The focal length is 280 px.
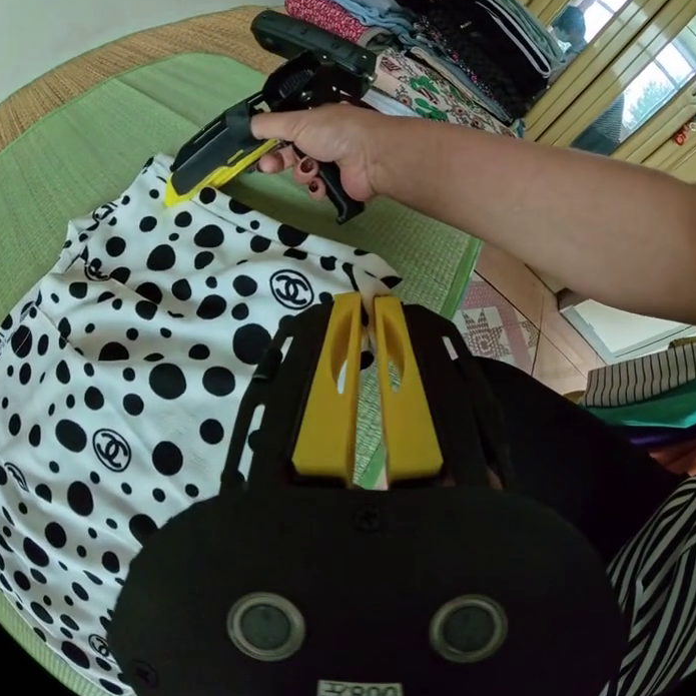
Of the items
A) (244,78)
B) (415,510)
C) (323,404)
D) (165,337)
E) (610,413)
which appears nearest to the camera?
(415,510)

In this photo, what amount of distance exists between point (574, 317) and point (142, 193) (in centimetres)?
185.6

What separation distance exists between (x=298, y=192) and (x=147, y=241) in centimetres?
18.1

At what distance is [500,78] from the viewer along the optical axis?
1.505ft

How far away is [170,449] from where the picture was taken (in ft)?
0.629

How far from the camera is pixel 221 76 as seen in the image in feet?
1.054

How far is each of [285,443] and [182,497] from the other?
188mm

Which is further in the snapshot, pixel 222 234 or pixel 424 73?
pixel 424 73

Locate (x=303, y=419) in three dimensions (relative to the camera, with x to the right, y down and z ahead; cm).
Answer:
(-1.2, 2.0, 7.7)

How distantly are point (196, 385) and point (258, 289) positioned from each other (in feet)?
0.315

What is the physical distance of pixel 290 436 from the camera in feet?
0.241

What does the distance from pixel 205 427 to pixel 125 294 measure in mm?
132

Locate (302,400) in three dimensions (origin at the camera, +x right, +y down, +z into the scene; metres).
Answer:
(-0.013, 0.015, 0.082)

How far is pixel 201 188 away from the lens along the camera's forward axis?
0.793ft

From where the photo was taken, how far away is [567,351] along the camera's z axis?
1287 millimetres

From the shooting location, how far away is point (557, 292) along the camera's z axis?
1340mm

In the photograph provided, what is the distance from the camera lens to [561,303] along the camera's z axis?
50.73 inches

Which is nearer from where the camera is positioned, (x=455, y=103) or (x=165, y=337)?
(x=165, y=337)

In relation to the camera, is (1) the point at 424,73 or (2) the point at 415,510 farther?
(1) the point at 424,73

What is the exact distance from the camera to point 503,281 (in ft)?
3.941

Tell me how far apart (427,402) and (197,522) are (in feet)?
0.218

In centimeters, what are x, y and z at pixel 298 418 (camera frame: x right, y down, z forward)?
(-1.4, 2.0, 7.8)

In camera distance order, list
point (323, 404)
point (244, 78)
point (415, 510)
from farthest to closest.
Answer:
1. point (244, 78)
2. point (323, 404)
3. point (415, 510)
